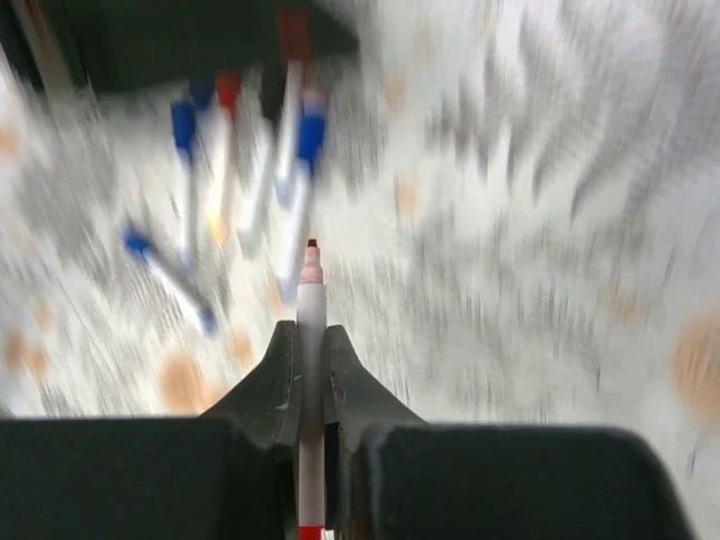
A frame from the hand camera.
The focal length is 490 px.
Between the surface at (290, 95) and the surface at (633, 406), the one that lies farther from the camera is the surface at (290, 95).
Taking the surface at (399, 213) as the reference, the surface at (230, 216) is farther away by 4.9 cm.
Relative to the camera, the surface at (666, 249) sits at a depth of 19.6 cm.
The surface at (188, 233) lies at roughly 30.9 cm from the camera.
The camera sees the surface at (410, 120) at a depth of 24.6 cm.
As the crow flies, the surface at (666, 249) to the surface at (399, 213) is 11.1 cm.
